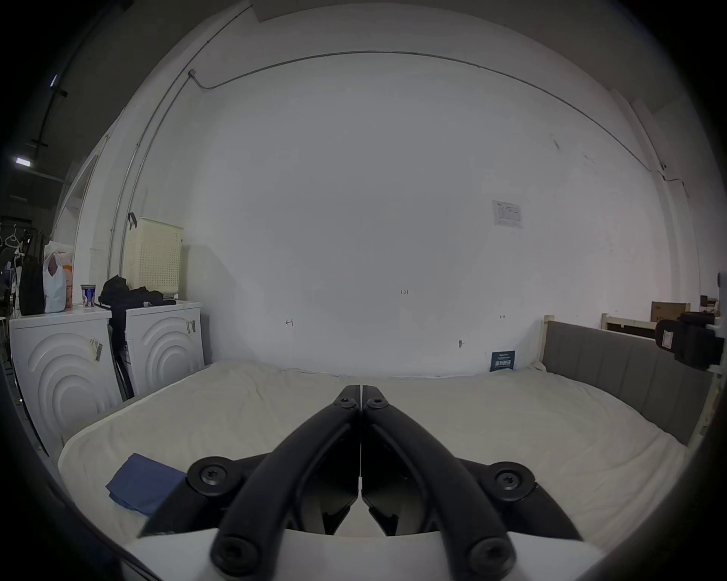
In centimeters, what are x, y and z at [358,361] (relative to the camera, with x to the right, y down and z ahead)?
(-3.0, 38.9, 115.7)

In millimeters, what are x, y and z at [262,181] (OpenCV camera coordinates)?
(-660, -721, 1191)

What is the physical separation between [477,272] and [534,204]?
722 millimetres

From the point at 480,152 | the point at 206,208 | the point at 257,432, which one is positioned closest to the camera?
the point at 257,432

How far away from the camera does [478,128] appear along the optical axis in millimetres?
1109

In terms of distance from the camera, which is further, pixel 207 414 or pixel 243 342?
pixel 243 342

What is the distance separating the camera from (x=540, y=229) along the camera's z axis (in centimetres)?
109.8

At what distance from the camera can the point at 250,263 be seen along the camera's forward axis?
120.2cm

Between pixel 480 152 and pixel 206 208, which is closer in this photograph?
pixel 480 152

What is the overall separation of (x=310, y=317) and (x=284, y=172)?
3.056ft

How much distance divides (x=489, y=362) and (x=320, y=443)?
136.1 cm

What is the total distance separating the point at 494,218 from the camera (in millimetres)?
1121

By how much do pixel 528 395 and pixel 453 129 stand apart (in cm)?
163.7

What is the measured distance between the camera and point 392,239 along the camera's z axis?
1151 mm

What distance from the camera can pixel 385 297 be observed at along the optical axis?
3.785 ft

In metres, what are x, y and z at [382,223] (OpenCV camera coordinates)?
(0.104, -0.376, 1.152)

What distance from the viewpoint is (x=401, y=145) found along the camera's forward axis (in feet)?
3.73

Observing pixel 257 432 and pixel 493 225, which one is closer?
pixel 257 432

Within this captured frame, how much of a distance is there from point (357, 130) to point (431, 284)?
42.70 inches

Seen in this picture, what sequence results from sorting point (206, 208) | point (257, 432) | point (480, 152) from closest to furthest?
point (257, 432) → point (480, 152) → point (206, 208)

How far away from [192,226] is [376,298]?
1.45m

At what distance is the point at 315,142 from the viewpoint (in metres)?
1.16

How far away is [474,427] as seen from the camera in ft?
1.88
